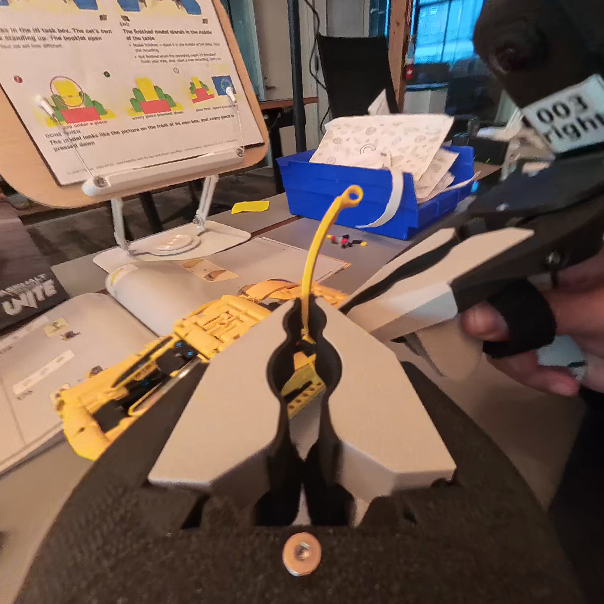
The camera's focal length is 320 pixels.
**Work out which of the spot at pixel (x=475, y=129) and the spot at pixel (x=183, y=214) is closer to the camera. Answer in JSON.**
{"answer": "spot at pixel (x=475, y=129)"}

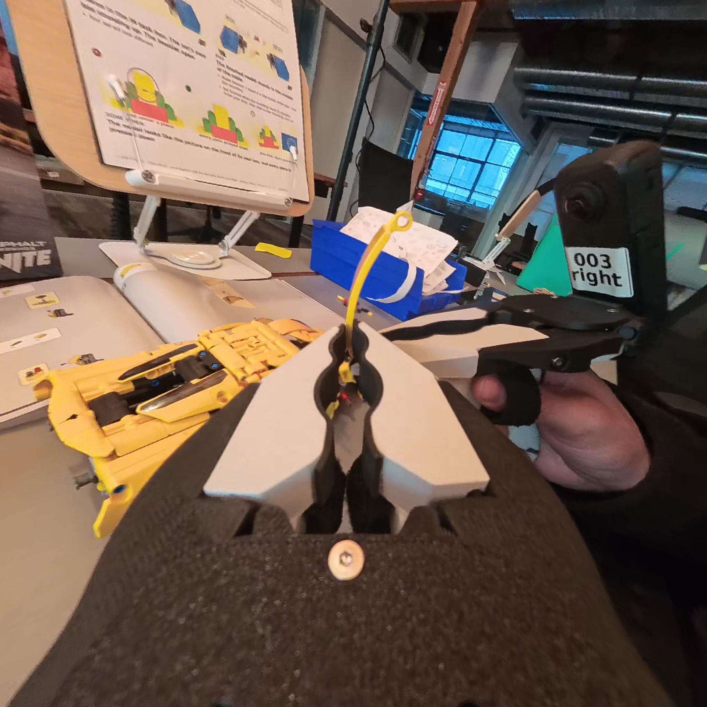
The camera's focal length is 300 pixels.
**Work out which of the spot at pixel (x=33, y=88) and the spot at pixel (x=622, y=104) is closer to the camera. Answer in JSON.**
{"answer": "spot at pixel (x=33, y=88)"}

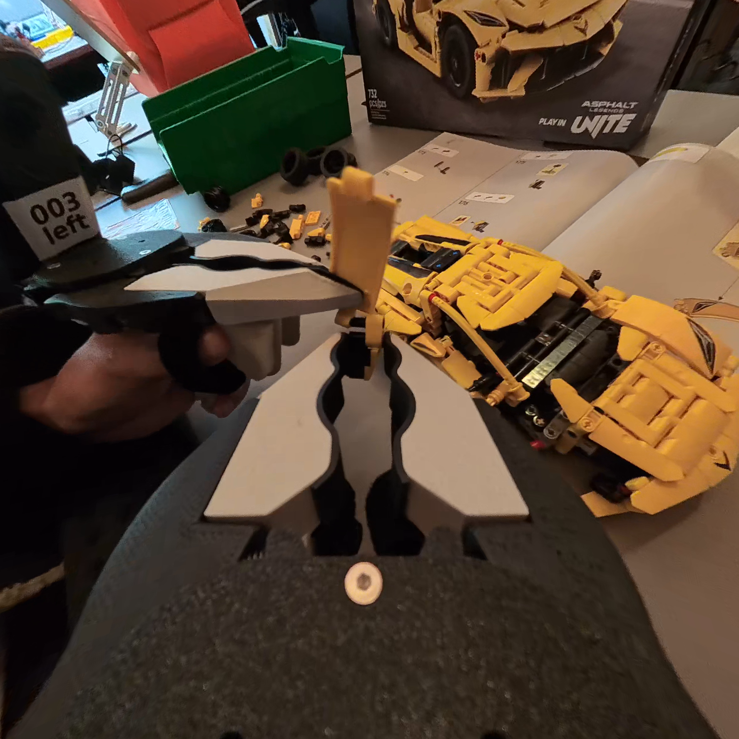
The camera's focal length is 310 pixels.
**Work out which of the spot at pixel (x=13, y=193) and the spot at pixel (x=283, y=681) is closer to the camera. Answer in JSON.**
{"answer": "spot at pixel (x=283, y=681)"}

